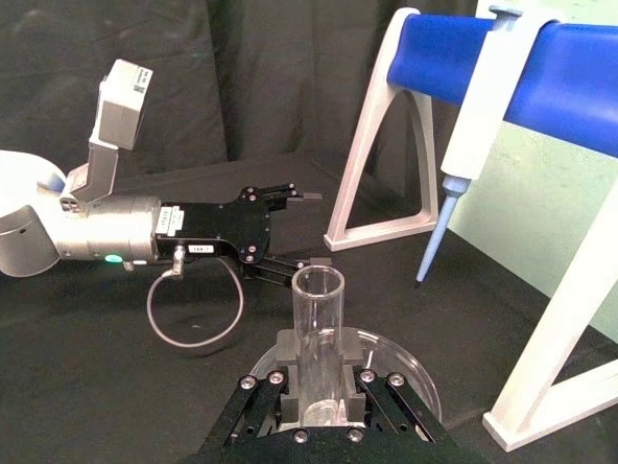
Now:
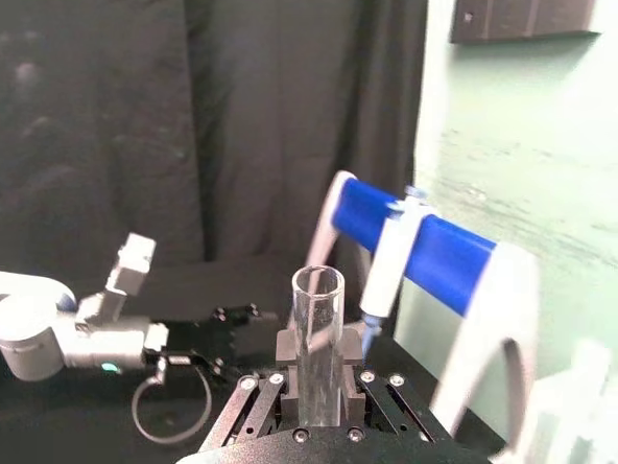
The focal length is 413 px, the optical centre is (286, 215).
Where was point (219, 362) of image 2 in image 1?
[252, 249]
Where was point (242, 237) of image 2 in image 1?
[269, 132]
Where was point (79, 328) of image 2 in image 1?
[67, 207]
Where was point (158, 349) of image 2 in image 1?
[172, 234]
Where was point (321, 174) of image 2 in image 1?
[360, 50]
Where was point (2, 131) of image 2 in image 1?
out of view
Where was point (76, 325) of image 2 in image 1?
[62, 203]
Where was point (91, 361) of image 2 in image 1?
[89, 250]
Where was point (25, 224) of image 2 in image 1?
[19, 118]
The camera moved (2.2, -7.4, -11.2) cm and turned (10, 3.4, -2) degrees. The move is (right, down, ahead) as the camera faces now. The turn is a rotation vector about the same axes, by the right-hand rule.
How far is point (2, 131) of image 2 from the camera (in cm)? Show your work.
Same point in image 1: out of view, so can't triangulate
Depth by eye ≈ 69.3 cm
